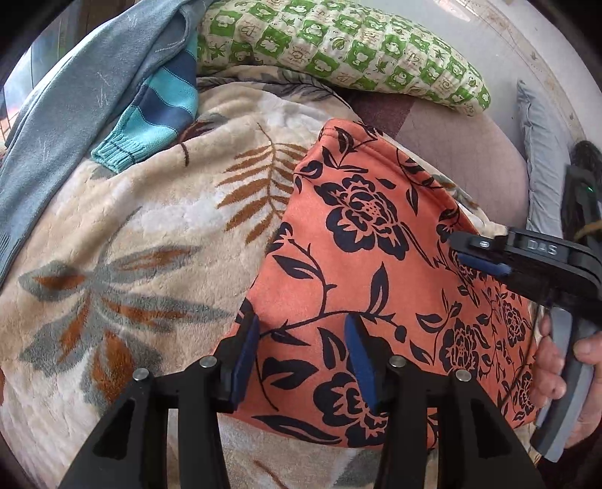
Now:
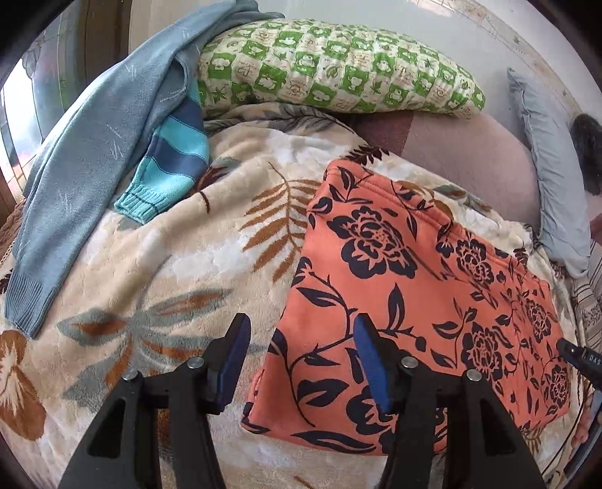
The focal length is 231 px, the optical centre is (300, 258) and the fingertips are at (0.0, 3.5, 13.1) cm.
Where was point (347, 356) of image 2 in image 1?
[319, 338]
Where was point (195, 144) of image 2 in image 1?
[184, 97]
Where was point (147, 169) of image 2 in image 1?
[130, 118]
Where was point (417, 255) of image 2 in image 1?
[410, 234]
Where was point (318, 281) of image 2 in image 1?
[297, 250]
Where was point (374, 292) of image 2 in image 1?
[357, 268]
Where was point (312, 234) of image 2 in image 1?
[297, 198]
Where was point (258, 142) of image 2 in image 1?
[250, 102]
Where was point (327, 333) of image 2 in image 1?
[300, 308]
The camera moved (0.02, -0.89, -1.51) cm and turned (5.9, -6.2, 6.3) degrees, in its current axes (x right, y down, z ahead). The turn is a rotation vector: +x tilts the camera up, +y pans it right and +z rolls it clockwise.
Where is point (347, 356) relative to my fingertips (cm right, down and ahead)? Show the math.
In image 1: (319, 338)
Lens distortion: too large to triangulate
Estimated depth ≈ 13.1 cm
Right of the camera ≈ 2.9 cm
Down from the camera ≈ 6.1 cm
Offset = (right, down, depth) − fingertips = (2.9, 6.1, 13.1) − (0.0, 3.5, 13.1) = (2.9, 2.6, 0.0) cm
If I closed now, would that point be between the fingertips? no
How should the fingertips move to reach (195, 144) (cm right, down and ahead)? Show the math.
In image 1: (184, 97)
Lens distortion: too large to triangulate
Estimated depth ≈ 24.4 cm
Right of the camera ≈ -13.1 cm
Down from the camera ≈ -14.4 cm
Offset = (right, down, depth) − fingertips = (-13.1, -14.4, 24.4) − (0.0, 3.5, 13.1) = (-13.1, -17.9, 11.3) cm
If I closed now, would that point be between the fingertips? no
